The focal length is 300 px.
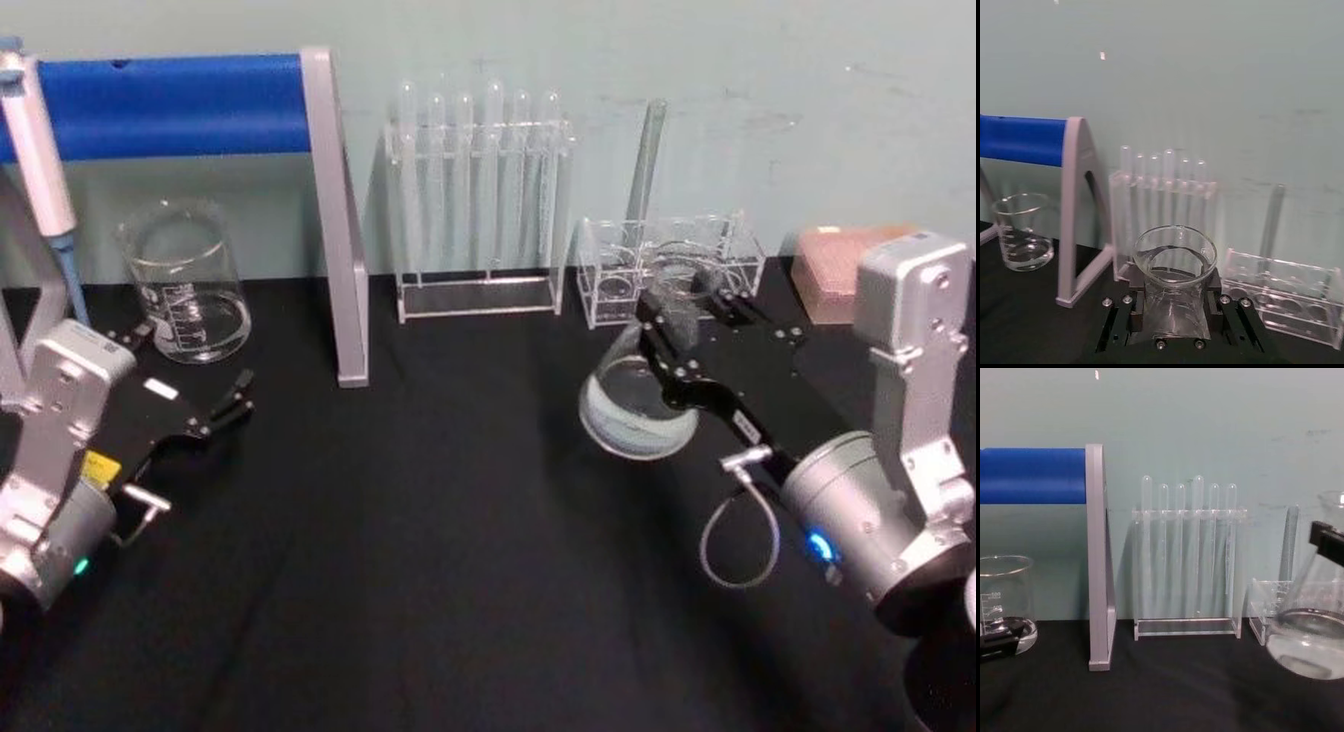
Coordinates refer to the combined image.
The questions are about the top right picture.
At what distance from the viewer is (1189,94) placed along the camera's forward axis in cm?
43.5

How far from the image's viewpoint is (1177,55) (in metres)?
0.423

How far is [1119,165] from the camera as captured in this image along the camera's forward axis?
1.716 ft

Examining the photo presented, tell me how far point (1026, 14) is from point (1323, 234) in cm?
58.3

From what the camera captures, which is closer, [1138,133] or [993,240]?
[1138,133]

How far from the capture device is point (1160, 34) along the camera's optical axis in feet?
1.388

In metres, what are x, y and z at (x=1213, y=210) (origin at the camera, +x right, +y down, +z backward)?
(0.084, 0.046, -0.482)

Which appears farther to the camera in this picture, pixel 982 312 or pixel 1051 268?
pixel 1051 268

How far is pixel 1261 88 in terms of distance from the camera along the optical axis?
39.8 cm

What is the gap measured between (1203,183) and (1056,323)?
284mm

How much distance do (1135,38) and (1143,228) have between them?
12.39 inches

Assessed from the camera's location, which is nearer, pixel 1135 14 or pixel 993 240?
pixel 1135 14

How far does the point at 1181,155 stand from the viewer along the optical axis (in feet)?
1.548

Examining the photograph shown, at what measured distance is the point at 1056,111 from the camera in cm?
53.2

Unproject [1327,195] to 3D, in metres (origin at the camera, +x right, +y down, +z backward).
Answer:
(0.229, 0.018, -0.411)

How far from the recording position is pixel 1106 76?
18.66 inches

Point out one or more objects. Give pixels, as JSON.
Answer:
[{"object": "flask", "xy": [1176, 282]}]

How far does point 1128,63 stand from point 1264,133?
0.750 feet
